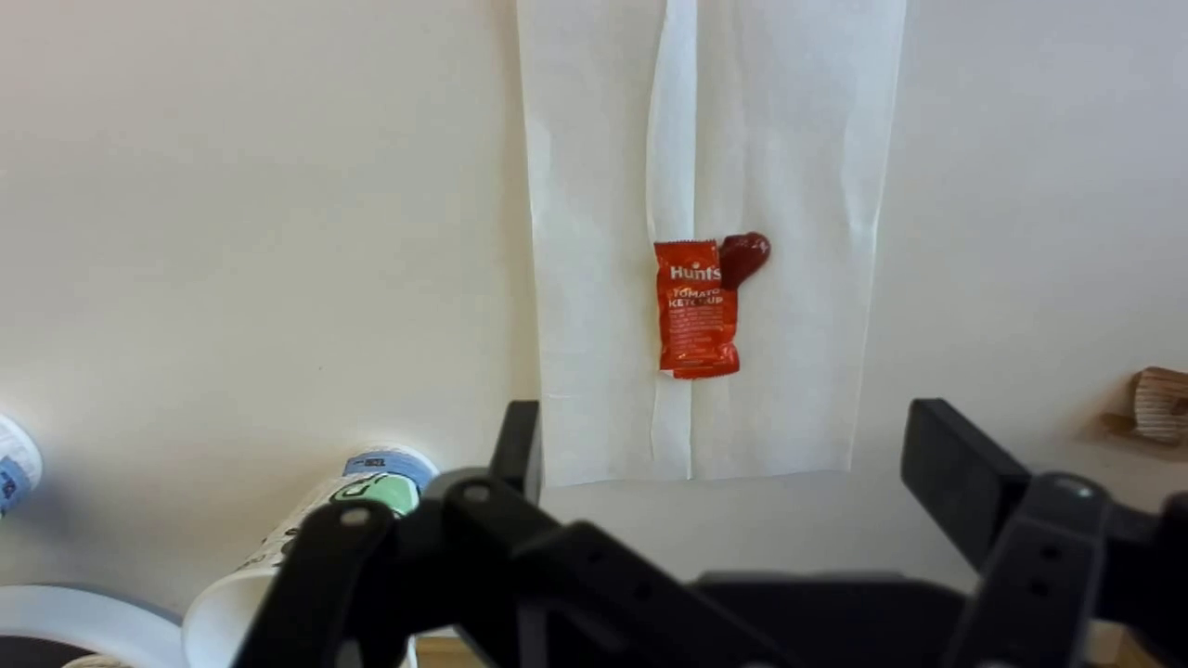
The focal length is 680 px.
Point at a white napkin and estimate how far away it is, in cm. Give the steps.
Pixel: (707, 122)
Endpoints: (534, 242), (873, 242)
Size in the image = 873 - 534 = 339 px
Physical size ≈ 15.4 cm
Distance = focal length × physical size / size in the image = 680 × 15.4 / 339 = 30.9 cm
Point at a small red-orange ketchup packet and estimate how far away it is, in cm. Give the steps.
Pixel: (699, 307)
Endpoints: (694, 241), (700, 378)
Size in the image = √((700 - 694)² + (378 - 241)²) = 137 px
Physical size ≈ 6.7 cm
Distance = focal length × physical size / size in the image = 680 × 6.7 / 137 = 33.3 cm
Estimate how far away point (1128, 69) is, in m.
0.28
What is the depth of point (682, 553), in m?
0.38
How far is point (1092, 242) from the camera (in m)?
0.30
